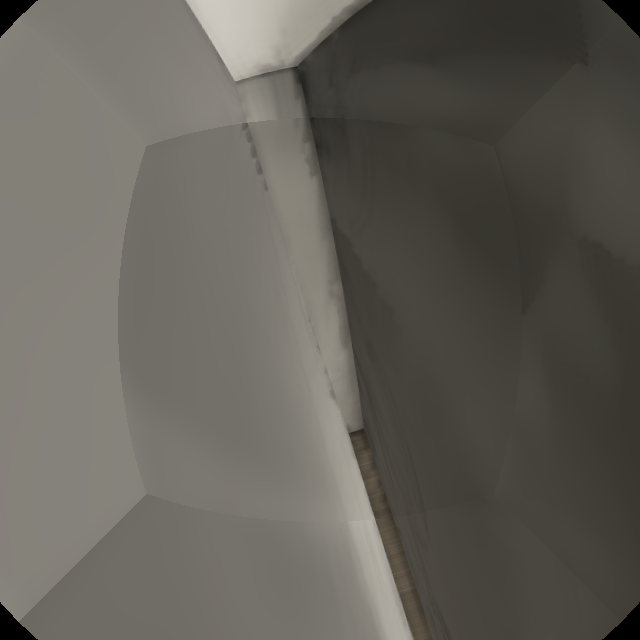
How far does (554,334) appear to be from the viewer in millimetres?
112

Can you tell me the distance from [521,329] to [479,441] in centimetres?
16.3

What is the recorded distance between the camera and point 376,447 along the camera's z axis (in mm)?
1562

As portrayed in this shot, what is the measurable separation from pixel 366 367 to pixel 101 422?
1023 mm

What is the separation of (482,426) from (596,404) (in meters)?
0.159

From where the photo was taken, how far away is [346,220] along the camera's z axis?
57.5cm

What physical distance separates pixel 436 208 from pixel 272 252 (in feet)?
0.547

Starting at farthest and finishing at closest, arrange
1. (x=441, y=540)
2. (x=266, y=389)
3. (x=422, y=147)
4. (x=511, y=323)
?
1. (x=441, y=540)
2. (x=422, y=147)
3. (x=511, y=323)
4. (x=266, y=389)

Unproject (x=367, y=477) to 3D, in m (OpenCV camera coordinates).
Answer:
(0.439, 1.457, 2.045)

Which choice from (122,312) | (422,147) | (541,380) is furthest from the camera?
(422,147)

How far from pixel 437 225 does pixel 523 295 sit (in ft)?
0.373

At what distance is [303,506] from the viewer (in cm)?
7.0

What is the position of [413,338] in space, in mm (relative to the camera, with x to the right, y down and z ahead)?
(146, 29, 384)

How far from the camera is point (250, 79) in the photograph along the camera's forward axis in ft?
1.392

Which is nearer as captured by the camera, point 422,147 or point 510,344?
point 510,344

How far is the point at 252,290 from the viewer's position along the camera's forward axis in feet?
0.350

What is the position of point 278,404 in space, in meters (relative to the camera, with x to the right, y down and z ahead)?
(-0.015, 0.031, 0.090)

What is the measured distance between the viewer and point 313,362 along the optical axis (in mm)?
384

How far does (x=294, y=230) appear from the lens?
2.569 ft

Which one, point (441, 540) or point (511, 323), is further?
point (441, 540)

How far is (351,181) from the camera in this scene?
427mm

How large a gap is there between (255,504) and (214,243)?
0.225 feet

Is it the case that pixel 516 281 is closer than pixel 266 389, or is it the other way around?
pixel 266 389
